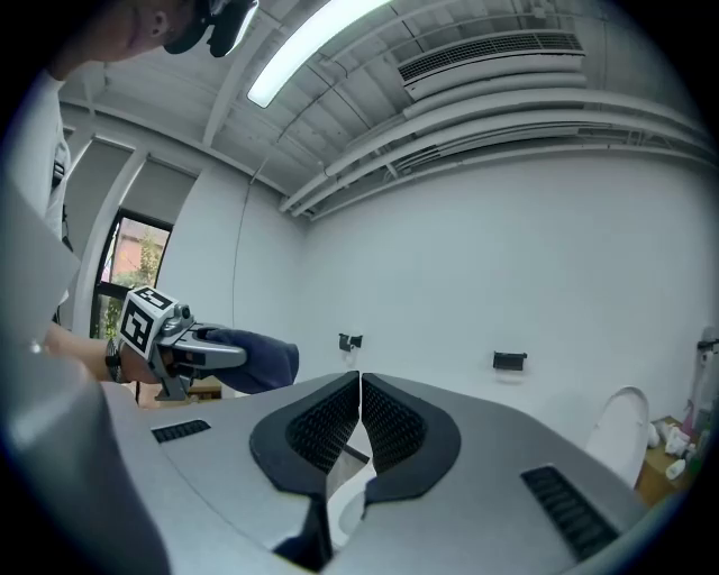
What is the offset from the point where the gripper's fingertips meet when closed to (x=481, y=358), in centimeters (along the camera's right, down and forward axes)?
(69.1, 34.2, 71.9)

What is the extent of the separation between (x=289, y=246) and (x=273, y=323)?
3.185 ft

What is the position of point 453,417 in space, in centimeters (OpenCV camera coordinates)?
(3.4, 4.8, 5.1)

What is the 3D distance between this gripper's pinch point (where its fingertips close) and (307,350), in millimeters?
1814

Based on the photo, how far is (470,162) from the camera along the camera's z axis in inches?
38.79

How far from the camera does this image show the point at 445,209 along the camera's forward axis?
1.141 meters

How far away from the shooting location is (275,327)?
71.50 inches

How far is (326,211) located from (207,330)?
78.75 inches

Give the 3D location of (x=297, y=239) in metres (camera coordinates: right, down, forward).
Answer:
(-0.868, -0.670, 2.096)

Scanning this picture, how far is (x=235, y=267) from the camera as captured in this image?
150.1 centimetres

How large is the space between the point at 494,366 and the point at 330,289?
4.848 ft

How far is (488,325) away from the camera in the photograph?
2.778 feet

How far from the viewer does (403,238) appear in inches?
51.59

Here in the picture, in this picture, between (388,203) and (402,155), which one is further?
(388,203)

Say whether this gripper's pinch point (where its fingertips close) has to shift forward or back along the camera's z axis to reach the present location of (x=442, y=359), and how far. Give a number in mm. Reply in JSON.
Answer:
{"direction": "forward", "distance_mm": 854}

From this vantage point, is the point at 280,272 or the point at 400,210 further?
the point at 280,272

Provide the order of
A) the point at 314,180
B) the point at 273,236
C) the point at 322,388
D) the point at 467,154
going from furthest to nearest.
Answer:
1. the point at 273,236
2. the point at 314,180
3. the point at 467,154
4. the point at 322,388

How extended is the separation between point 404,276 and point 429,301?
0.265 m

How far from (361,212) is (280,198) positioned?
113.0 cm

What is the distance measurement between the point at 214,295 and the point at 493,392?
232.1 centimetres

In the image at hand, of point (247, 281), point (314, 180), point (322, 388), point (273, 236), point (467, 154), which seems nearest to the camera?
point (322, 388)

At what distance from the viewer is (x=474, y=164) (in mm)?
1039

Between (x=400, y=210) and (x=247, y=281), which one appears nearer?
(x=400, y=210)

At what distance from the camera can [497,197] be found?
91.6 centimetres

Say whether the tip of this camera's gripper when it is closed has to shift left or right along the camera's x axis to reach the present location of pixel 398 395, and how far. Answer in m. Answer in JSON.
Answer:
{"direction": "right", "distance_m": 0.023}

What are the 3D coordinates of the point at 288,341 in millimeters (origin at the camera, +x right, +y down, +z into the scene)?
(-915, 628, 1922)

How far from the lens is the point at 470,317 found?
36.13 inches
